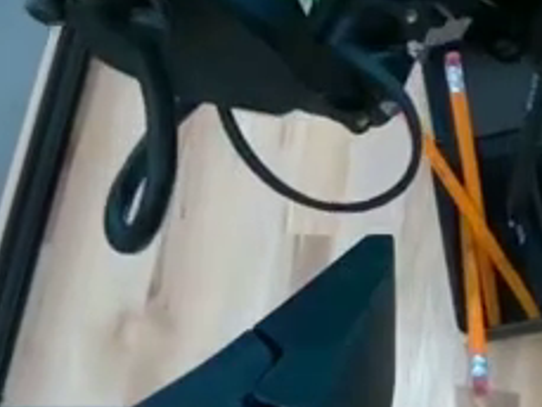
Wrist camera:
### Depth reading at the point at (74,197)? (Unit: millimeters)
Close to 607 millimeters.

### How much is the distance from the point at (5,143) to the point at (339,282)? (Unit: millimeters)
About 1753 millimeters apart.

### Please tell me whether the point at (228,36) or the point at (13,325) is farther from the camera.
The point at (13,325), I'd say.

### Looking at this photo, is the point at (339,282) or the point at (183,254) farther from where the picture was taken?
It would be the point at (183,254).

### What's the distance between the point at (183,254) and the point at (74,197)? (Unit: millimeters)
They're about 103 millimeters apart.

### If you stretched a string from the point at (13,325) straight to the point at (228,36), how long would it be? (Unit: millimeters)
My estimate is 483 millimeters.

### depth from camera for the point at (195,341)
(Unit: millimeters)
About 545 millimeters from the camera.

